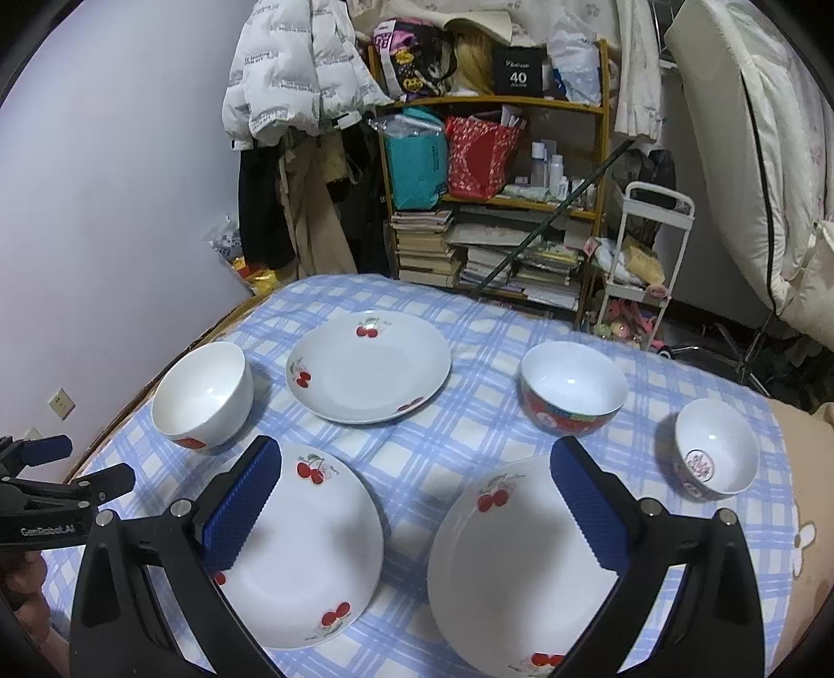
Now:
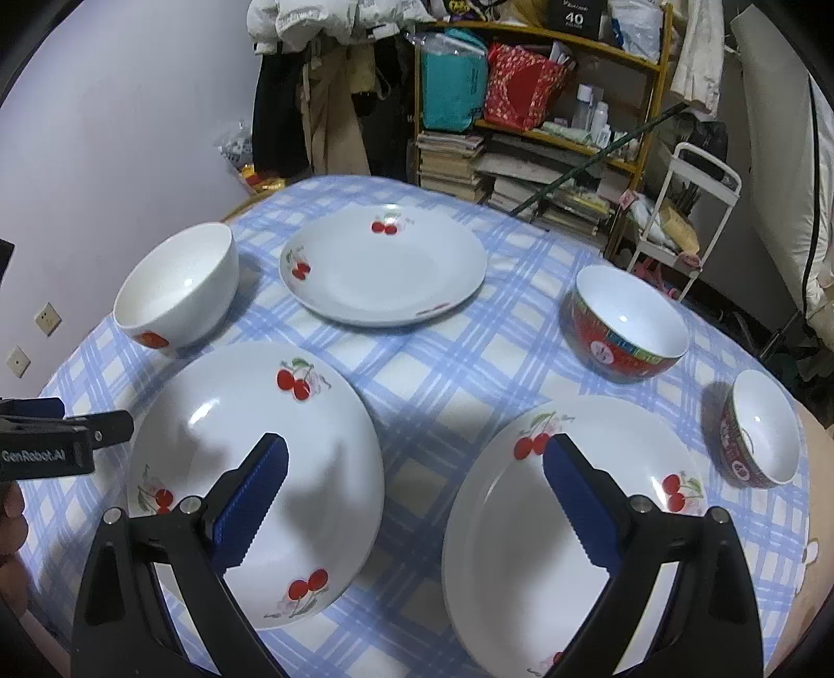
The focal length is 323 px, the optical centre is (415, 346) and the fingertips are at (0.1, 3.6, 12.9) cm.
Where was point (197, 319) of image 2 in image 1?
[226, 426]
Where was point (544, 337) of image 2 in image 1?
[503, 411]
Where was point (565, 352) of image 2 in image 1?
[522, 421]
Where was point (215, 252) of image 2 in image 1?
[233, 371]
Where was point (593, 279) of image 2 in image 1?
[538, 356]
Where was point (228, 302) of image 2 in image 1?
[248, 409]
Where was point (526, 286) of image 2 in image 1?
[486, 370]
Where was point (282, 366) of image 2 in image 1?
[300, 460]
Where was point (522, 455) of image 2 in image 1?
[485, 508]
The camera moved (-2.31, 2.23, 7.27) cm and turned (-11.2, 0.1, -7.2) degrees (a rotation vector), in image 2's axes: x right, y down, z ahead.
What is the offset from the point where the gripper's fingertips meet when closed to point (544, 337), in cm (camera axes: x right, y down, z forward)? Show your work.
In image 1: (503, 411)
Lens distortion: too large to triangulate
Estimated depth ≈ 25.1 cm
Right of the camera ≈ 10.6 cm
Down from the camera ≈ -0.7 cm
Offset = (right, down, depth) − fingertips = (10.6, -0.7, 25.1) − (0.1, 3.6, 12.9) = (10.5, -4.3, 12.2) cm
Between the fingers? no
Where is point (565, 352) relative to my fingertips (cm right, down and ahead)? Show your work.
In image 1: (522, 421)
Lens distortion: too large to triangulate
Estimated depth ≈ 24.3 cm
Right of the camera ≈ 12.2 cm
Down from the camera ≈ 0.5 cm
Offset = (right, down, depth) − fingertips = (12.2, 0.5, 24.3) − (0.1, 3.6, 12.9) = (12.1, -3.1, 11.4) cm
Between the fingers? no
